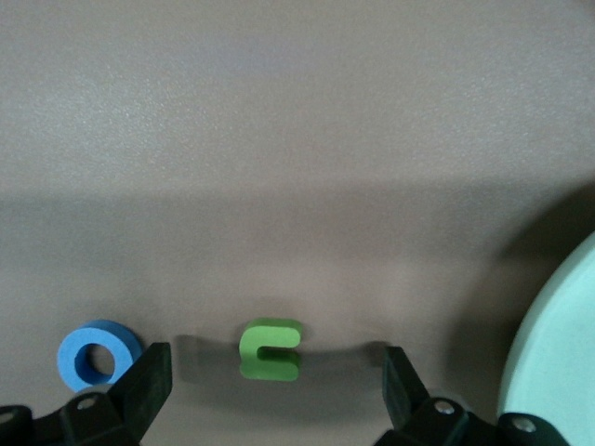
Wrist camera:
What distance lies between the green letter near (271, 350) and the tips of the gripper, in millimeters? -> 20
